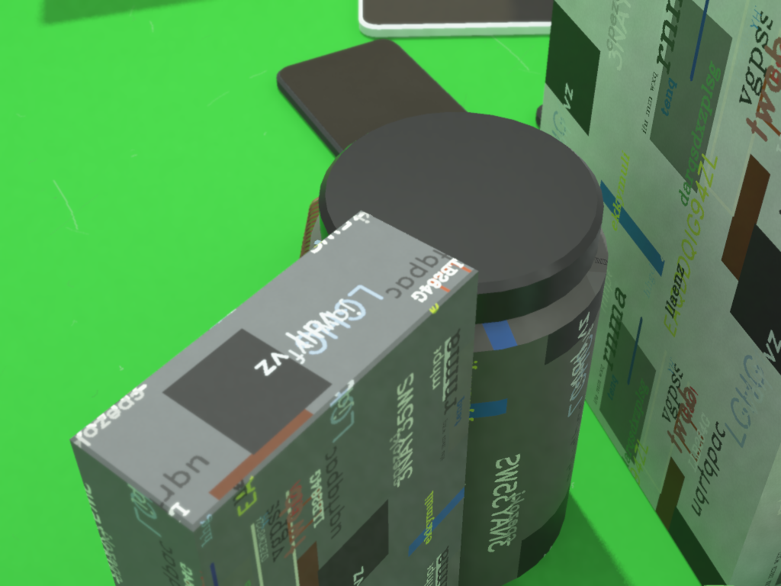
Input: Which of the spot at pixel <466, 9> and the spot at pixel <88, 323> is at the greater distance from the camera?
Output: spot at pixel <466, 9>
Input: In terms of distance to the camera, which is greater: the spot at pixel <152, 404> or the spot at pixel <579, 180>?
Output: spot at pixel <579, 180>
Input: Distance from camera: which is greater, the spot at pixel <188, 367> or the spot at pixel <631, 455>?
Output: spot at pixel <631, 455>
Input: Find the depth of the spot at pixel <686, 389>. (in cm) Leave out the unit.
Output: 37.1
